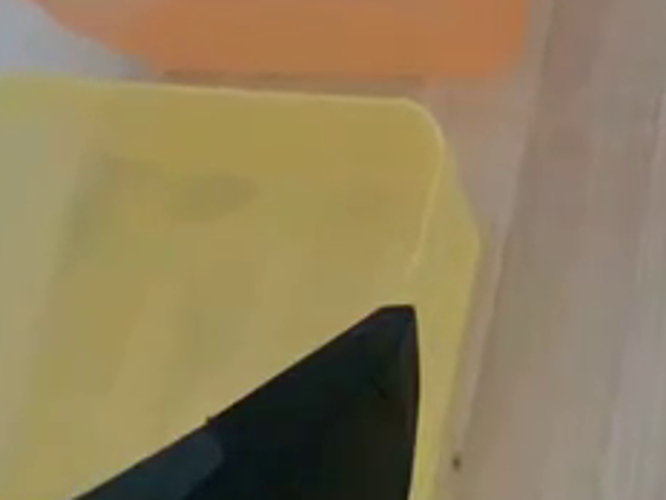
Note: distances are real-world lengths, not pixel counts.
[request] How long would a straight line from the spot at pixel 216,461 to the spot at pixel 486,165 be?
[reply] 274 millimeters
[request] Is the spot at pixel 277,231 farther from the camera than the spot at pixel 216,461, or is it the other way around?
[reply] the spot at pixel 277,231
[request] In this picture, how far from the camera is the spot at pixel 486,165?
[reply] 336 millimeters
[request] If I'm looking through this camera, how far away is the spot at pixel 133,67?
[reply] 422 millimeters
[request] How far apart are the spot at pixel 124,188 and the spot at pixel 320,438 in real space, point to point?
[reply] 335 millimeters
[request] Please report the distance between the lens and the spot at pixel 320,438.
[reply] 77 millimeters
